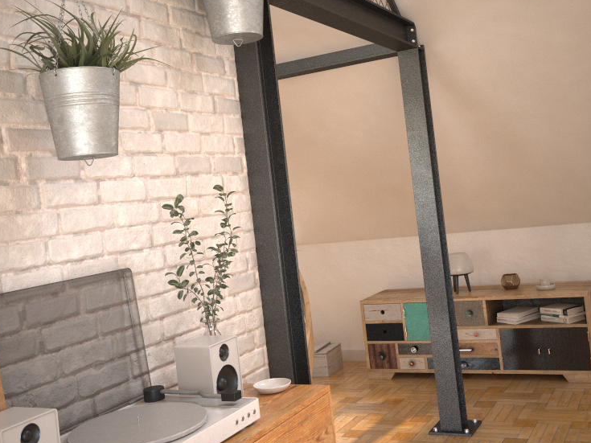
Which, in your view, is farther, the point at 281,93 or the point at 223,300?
the point at 281,93

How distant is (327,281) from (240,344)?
162 inches

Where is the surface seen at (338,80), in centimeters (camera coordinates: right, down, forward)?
(29, -96, 481)

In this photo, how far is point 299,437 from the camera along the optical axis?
1938 millimetres

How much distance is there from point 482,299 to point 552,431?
1316 mm

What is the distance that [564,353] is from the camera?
5.08 m

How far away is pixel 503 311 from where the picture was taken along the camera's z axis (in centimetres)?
542

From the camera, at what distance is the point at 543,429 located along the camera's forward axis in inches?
167

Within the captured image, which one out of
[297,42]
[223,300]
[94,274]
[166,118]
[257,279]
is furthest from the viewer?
[297,42]

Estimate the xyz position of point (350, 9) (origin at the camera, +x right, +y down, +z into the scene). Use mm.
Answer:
(277, -1075, 3545)

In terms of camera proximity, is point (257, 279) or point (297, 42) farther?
point (297, 42)

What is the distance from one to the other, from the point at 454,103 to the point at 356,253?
210 centimetres

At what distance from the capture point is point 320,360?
6096 millimetres

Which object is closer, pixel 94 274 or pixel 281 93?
pixel 94 274

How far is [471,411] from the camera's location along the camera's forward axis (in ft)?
15.5

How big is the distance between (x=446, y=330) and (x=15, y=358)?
10.1 feet

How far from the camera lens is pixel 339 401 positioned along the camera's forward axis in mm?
5321

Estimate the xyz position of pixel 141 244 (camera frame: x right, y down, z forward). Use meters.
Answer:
(-0.46, 0.07, 2.13)

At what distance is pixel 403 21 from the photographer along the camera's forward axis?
413cm

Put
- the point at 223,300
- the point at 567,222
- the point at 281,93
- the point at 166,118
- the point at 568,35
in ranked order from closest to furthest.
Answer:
the point at 166,118, the point at 223,300, the point at 568,35, the point at 281,93, the point at 567,222

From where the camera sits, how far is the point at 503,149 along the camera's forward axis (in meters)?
5.00

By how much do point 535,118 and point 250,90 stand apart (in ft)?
8.91

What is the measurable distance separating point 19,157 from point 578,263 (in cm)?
477
